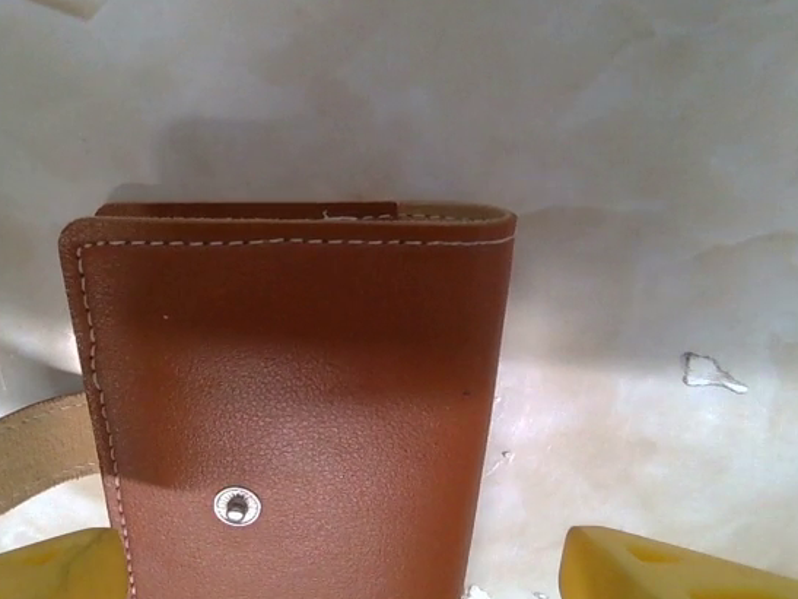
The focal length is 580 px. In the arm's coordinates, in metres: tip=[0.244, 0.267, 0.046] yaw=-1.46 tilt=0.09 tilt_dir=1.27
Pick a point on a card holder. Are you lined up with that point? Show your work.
Card holder: pixel (296, 434)
Going straight down, the gripper lands at: (349, 497)
Offset right in the image ≈ -0.009 m
Offset up in the image ≈ 0.014 m
Image right, in the arm's axes = (cos(yaw), sin(yaw)) = (cos(-1.46), sin(-1.46)) = (0.111, -0.994)
Image up, in the arm's axes = (-sin(yaw), cos(yaw)) = (0.994, 0.111)
Move = offset right × image right + offset up × image up = -0.009 × (0.111, -0.994) + 0.014 × (0.994, 0.111) = (0.013, 0.010) m
Target = tip + move = (0.244, 0.267) + (0.013, 0.010) = (0.257, 0.277) m
Distance to move = √(0.013² + 0.010²) = 0.016 m
Lined up (within 0.02 m)? 0.016 < 0.02, so yes
